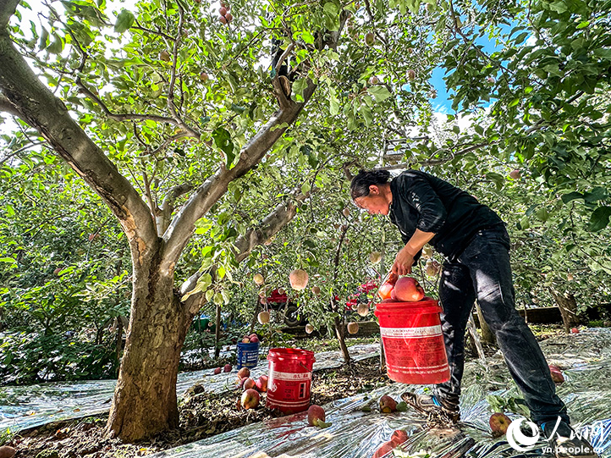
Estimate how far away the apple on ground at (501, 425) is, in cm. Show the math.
Edges: (498, 412), (498, 437)
Real size ≈ 13.6 cm
Size in pixels = 437 - 412 = 25 px
Focal length ≈ 300 px
Distance from the camera = focal length * real size / size in pixels = 300 * 13.6 / 25 = 163.2 cm
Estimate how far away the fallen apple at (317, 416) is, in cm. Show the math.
Edges: (315, 404), (315, 425)
Real size ≈ 16.0 cm
Size in pixels = 425 - 404 = 21 px
Distance from the camera = focal length * real size / size in pixels = 300 * 16.0 / 21 = 228.6 cm
